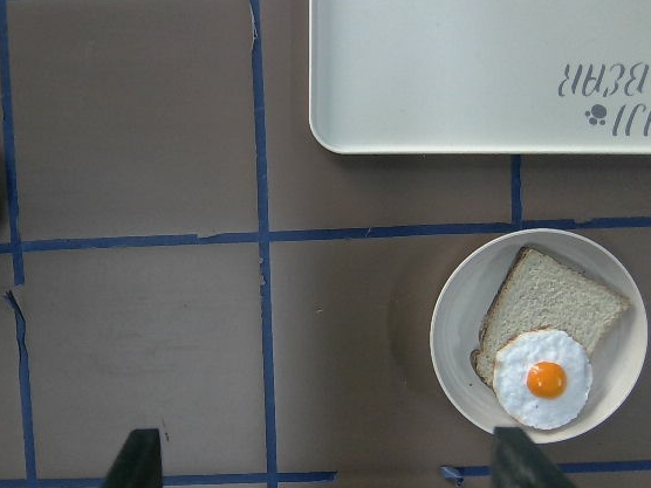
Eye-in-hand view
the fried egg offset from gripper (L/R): 8.7 inches to the right
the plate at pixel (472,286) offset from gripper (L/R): 6.5 inches to the right
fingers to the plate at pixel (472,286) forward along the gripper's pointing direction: 13.9 inches
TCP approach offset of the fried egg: 12.5 inches
